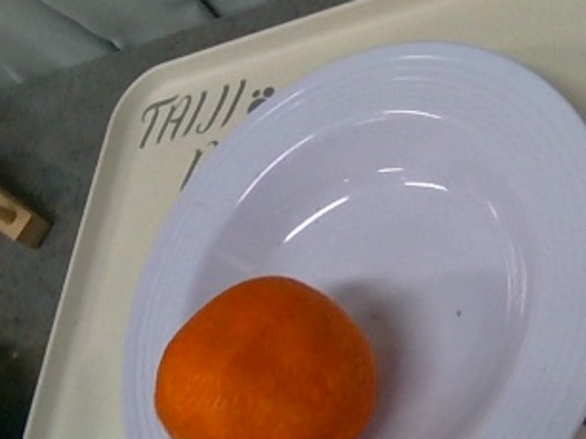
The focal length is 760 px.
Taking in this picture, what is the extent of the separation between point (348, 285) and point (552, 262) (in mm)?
105

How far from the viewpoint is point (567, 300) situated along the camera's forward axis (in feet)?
0.77

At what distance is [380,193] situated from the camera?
13.47 inches

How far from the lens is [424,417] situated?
276mm

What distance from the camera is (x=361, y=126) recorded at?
33.6cm

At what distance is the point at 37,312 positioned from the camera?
1.539 feet

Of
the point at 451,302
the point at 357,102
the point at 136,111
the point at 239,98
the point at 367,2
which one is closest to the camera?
the point at 451,302

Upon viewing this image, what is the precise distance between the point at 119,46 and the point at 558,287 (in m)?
0.38

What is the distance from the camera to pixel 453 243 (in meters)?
0.30

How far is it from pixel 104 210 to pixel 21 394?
0.371 feet

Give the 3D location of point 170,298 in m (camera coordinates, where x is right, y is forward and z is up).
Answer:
(-0.054, 0.353, -0.036)

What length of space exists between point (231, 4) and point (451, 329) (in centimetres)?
27.3

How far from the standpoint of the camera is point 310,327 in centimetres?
25.6

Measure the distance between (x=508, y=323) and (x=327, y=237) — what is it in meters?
0.11

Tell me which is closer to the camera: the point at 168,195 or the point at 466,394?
the point at 466,394

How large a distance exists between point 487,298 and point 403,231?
0.06m

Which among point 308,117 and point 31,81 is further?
point 31,81

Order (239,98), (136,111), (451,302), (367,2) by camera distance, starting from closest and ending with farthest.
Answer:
1. (451,302)
2. (367,2)
3. (239,98)
4. (136,111)

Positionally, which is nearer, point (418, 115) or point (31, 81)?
point (418, 115)

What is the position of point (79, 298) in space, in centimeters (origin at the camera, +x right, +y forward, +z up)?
(-11.6, 43.7, -4.5)

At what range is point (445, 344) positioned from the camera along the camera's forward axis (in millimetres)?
285

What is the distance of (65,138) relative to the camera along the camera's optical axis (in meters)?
0.53

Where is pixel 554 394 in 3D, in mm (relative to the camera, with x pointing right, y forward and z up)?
(79, 218, -53)
